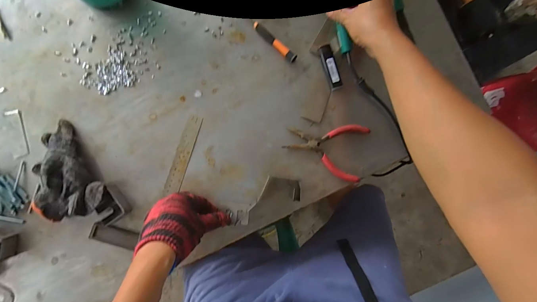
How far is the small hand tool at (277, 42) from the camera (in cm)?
45.4
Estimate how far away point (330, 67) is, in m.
0.45
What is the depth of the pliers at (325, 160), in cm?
44.8
